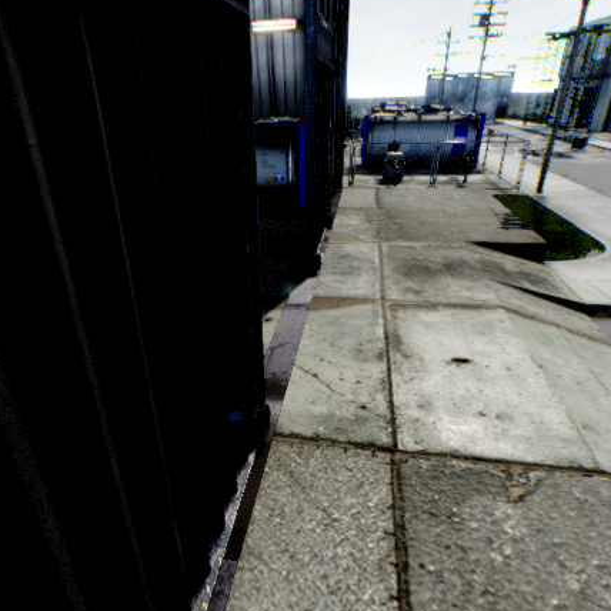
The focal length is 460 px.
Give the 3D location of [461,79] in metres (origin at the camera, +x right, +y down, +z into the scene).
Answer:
(21.95, -31.81, 70.32)

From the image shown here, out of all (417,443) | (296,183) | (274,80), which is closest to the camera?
(417,443)

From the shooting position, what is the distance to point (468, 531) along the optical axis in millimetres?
4399

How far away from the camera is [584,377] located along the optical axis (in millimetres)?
7441

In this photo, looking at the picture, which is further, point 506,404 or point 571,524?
point 506,404

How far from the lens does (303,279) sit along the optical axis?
10.6 meters

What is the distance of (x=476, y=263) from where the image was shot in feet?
38.4

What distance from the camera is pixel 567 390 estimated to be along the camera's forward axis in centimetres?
681

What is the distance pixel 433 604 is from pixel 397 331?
5030 mm

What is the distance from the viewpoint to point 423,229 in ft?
48.2

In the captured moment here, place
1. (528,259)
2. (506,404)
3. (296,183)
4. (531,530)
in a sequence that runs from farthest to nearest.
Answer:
(296,183) > (528,259) > (506,404) > (531,530)

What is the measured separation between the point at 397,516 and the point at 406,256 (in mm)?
8564

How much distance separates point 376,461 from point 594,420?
10.4ft

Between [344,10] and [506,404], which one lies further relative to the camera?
[344,10]

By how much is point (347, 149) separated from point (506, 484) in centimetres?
3893

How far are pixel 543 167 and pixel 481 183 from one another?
3376 millimetres

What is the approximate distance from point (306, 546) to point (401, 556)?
0.88 metres

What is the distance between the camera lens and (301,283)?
1033 cm

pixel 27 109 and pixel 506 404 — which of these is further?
pixel 506 404

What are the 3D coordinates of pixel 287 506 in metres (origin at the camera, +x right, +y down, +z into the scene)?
(-0.19, 2.11, 4.60)

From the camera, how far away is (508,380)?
6888 mm

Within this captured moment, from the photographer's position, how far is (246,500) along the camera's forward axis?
4.59 metres

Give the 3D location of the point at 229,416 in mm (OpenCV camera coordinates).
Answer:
(-726, 1057, 4194)
